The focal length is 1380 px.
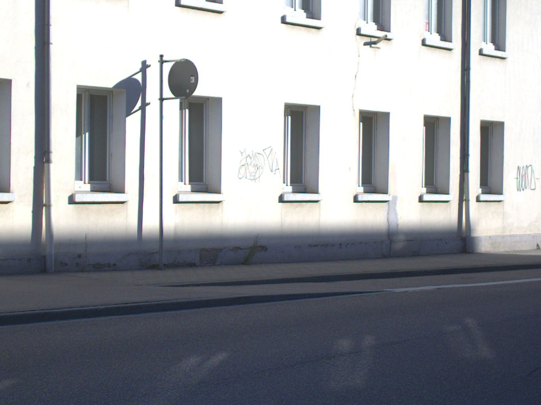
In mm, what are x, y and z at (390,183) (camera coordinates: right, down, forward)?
(2270, -360, 26042)

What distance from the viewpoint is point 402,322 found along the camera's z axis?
15131 mm

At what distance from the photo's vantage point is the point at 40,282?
1767 cm

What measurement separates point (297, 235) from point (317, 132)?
2.00 m

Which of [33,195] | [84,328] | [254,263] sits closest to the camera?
[84,328]

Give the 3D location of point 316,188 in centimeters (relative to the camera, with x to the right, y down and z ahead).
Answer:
(81, -25, 2428)

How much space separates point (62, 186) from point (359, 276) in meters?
5.12

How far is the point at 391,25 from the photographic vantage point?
2584cm

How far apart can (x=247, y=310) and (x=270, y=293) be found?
1.88 meters

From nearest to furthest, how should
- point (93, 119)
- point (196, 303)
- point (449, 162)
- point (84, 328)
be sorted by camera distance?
1. point (84, 328)
2. point (196, 303)
3. point (93, 119)
4. point (449, 162)

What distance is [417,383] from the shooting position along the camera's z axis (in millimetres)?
10818

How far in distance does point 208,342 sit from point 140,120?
26.6 ft

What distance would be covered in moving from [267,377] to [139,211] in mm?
9869

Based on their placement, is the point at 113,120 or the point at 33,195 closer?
the point at 33,195

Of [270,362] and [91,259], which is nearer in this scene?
[270,362]

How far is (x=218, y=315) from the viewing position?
49.7 ft

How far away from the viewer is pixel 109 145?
20.7 m

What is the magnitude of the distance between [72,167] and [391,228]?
8146 millimetres

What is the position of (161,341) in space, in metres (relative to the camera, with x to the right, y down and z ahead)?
(-1.02, 1.29, 12.86)

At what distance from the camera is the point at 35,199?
61.9 ft

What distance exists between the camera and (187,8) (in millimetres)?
21158

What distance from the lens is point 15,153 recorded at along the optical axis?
1879 cm

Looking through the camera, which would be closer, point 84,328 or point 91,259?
point 84,328
